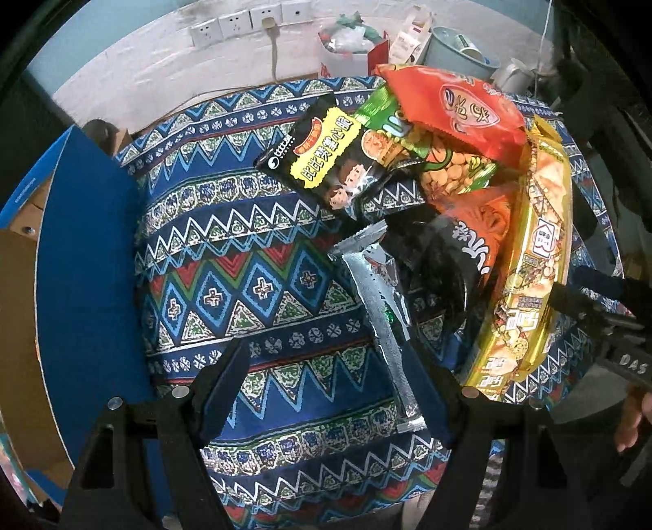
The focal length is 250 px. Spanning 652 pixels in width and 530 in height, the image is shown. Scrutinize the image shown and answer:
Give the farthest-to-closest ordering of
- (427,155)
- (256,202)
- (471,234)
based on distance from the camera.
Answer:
(256,202) > (427,155) > (471,234)

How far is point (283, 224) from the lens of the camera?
0.189m

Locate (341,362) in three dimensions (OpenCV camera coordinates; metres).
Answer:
(0.013, 0.063, 0.171)

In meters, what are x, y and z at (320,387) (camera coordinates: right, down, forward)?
(-0.003, 0.080, 0.164)

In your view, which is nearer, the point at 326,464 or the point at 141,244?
the point at 326,464

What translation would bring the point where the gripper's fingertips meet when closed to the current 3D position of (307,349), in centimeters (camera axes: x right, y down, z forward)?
(-1.1, 1.8, 3.9)

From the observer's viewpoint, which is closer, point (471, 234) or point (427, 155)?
point (471, 234)

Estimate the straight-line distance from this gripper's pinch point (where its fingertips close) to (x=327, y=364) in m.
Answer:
0.048

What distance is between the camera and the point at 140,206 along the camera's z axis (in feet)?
0.611

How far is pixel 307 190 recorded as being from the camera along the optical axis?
17.7 cm

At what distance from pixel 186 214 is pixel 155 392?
0.152 metres

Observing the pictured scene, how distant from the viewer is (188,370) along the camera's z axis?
15.2 cm

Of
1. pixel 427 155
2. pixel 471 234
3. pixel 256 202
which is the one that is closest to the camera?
pixel 471 234

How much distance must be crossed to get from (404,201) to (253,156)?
0.138m

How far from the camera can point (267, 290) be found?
175 millimetres

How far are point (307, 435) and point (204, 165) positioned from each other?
9.12 inches

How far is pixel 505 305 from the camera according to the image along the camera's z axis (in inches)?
5.02

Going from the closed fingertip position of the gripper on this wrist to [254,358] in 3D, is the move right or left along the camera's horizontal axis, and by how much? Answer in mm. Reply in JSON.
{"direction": "left", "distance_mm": 47}

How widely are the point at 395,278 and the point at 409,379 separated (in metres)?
0.082

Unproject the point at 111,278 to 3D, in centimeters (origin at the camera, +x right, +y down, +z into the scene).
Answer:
(-16.6, 0.3, 14.2)

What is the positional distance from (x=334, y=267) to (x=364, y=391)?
3.76 inches

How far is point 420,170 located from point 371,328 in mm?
125

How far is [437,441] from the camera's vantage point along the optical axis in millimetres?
150

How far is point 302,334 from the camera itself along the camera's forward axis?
17.2 centimetres

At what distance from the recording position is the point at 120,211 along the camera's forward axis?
161 millimetres

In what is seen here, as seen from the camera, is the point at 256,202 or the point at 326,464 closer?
the point at 326,464

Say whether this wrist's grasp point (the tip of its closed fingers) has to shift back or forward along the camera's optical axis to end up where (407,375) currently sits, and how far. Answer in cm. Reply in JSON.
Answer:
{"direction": "back", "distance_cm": 3.2}
